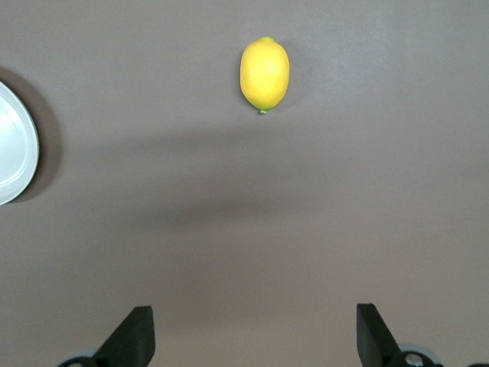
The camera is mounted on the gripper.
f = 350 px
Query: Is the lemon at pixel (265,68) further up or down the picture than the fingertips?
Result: up
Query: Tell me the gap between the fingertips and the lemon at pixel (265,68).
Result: 12.4 in
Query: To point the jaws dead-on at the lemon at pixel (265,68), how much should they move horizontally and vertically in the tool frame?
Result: 0.1 in to the left / 6.6 in up
